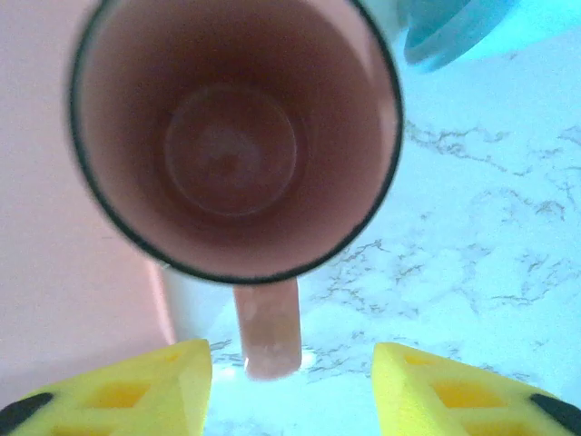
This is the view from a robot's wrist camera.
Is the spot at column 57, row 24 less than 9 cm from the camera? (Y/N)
N.
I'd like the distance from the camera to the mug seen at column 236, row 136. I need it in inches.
About 7.7 in from the camera.
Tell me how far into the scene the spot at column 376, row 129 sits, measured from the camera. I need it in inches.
It's 4.2 in away.
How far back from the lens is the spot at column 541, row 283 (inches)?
I'd estimate 10.3 in.
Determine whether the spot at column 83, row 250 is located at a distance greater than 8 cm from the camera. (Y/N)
Y.
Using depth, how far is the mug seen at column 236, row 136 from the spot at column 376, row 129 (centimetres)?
Around 10.6 cm, point to point.
